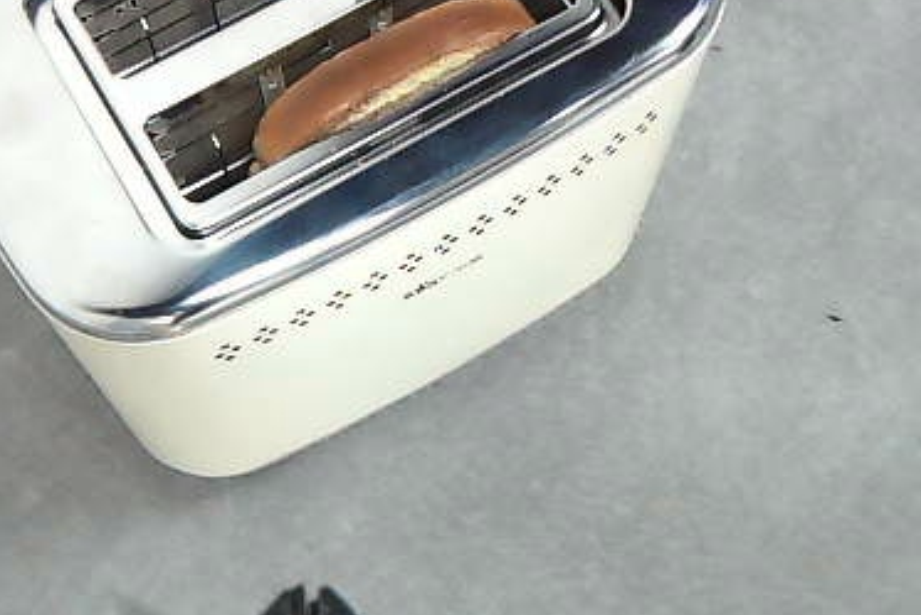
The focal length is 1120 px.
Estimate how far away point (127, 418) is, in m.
0.43
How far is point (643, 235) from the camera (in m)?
0.52
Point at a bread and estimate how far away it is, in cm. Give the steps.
Location: (379, 75)
Edges: (255, 136), (520, 4)
Apparent size = √((520 − 255)² + (136 − 4)²) = 296 px
True size ≈ 9.5 cm
Depth = focal length × true size / apparent size = 1120 × 9.5 / 296 = 35.9 cm
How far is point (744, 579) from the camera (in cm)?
46.5
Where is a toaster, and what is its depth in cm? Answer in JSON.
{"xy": [248, 305], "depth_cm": 33.7}
